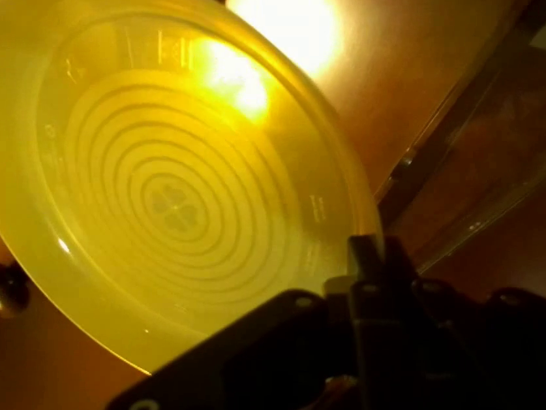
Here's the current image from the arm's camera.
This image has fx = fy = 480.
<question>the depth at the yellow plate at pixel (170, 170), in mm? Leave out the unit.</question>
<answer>203</answer>
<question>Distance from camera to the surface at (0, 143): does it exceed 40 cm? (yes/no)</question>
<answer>No.</answer>
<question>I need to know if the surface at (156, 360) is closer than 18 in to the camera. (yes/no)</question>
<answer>Yes.</answer>
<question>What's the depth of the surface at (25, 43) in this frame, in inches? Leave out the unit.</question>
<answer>7.0</answer>
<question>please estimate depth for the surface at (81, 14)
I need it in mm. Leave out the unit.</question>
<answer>166</answer>
